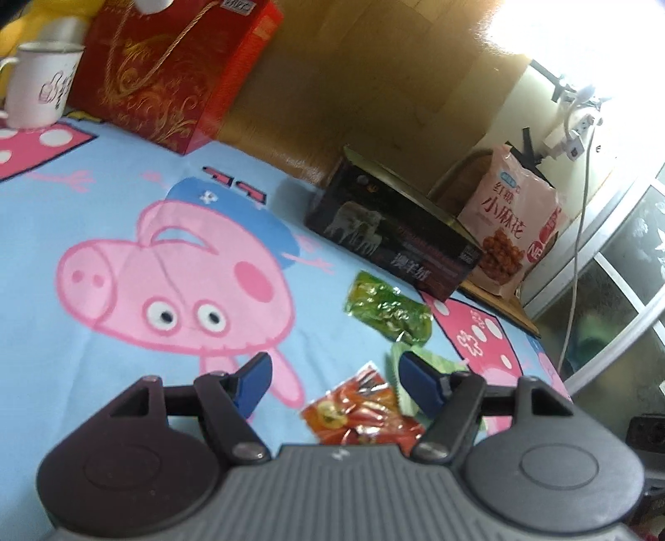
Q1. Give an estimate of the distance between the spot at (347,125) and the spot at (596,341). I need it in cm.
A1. 70.2 centimeters

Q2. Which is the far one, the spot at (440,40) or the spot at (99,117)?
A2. the spot at (440,40)

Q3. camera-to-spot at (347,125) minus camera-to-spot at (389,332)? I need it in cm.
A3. 15.9 centimeters

